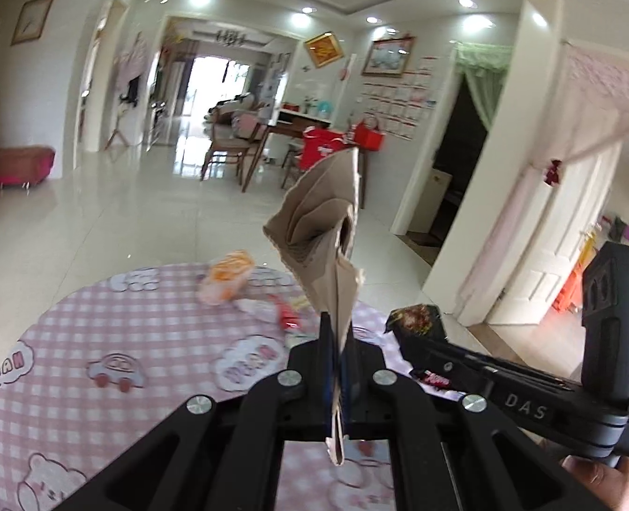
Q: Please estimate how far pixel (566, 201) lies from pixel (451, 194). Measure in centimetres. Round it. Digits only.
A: 164
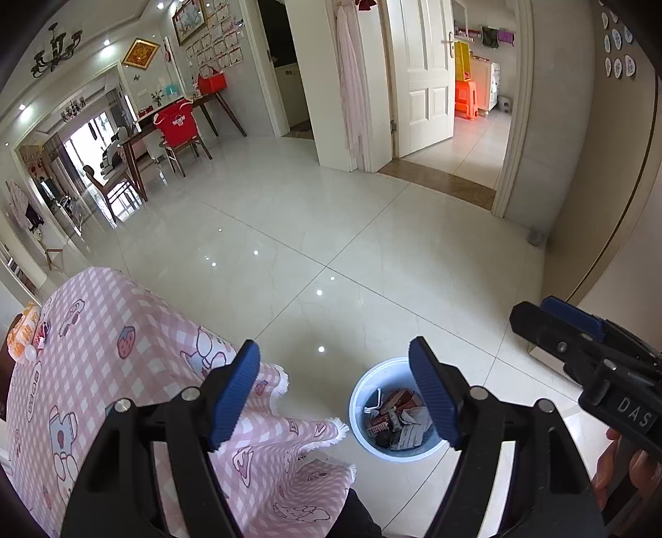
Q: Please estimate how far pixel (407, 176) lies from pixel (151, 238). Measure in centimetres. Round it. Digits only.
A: 190
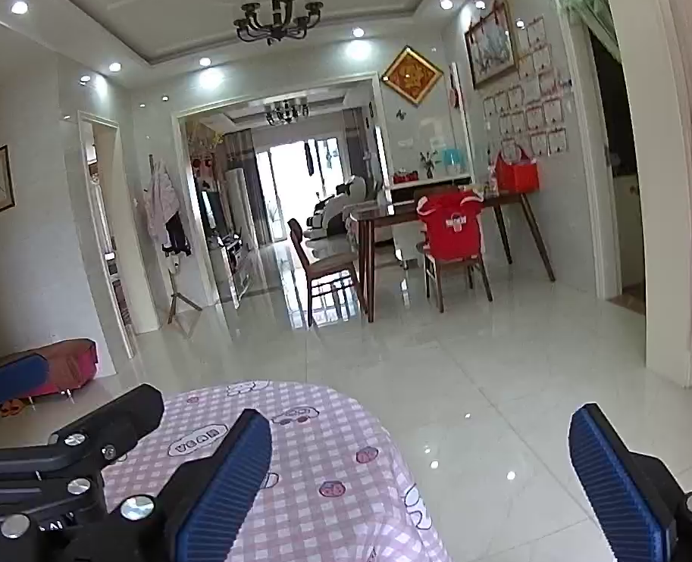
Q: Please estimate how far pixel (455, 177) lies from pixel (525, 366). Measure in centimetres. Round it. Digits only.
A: 291
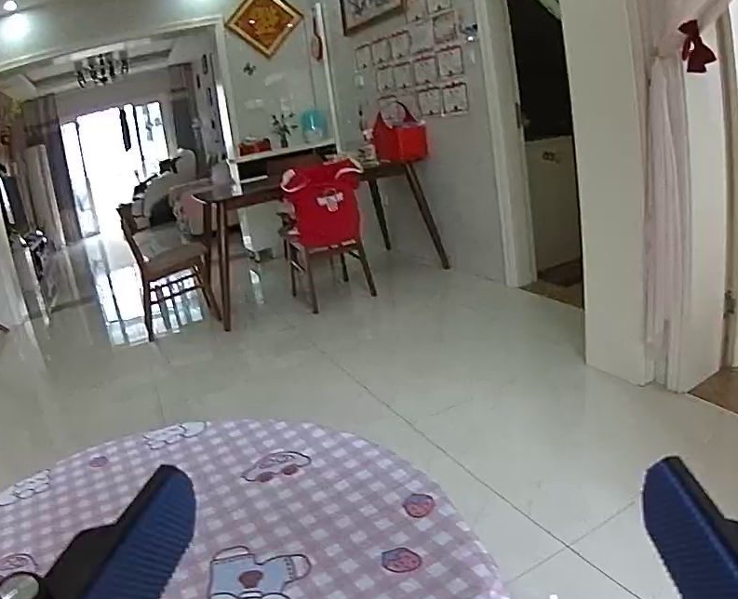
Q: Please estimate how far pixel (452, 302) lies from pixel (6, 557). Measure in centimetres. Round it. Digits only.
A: 269
